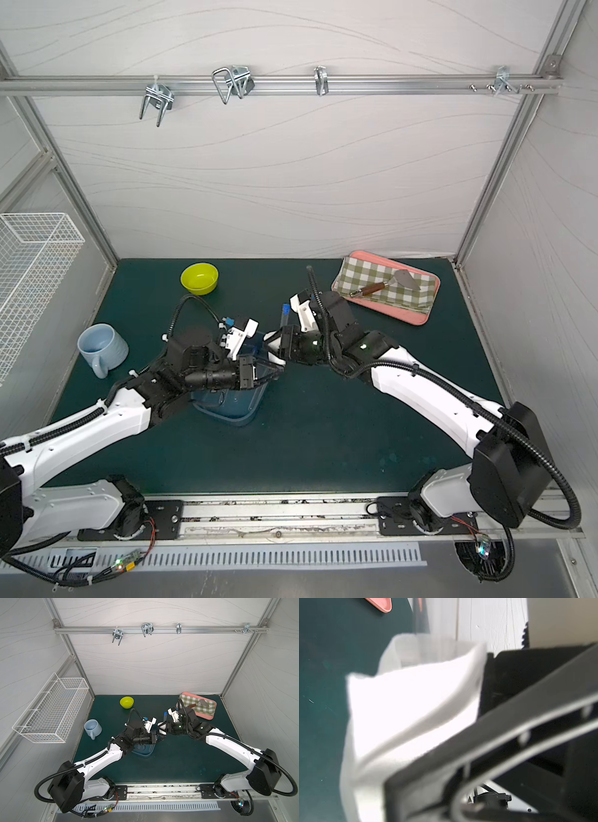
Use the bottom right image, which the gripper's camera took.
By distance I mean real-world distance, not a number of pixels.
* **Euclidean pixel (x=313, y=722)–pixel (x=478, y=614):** 51 cm
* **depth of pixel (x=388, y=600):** 49 cm
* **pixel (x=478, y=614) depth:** 60 cm
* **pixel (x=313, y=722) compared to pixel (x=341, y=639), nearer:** pixel (x=313, y=722)
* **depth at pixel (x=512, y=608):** 58 cm
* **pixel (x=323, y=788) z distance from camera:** 23 cm
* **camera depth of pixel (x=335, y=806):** 24 cm
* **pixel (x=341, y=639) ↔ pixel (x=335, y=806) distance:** 25 cm
